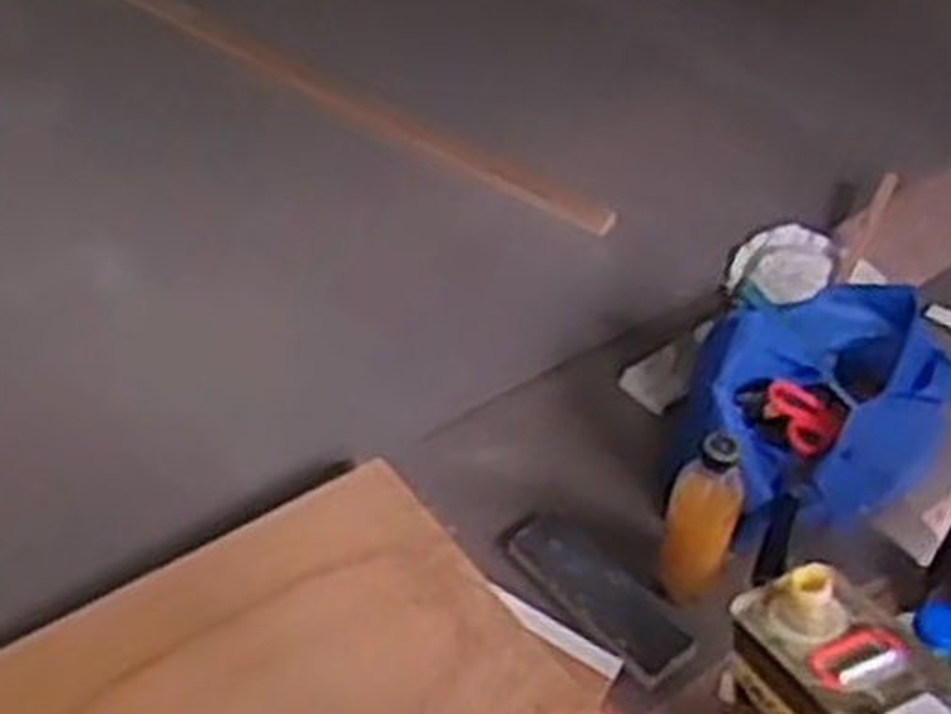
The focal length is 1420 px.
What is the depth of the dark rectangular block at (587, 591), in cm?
123.2
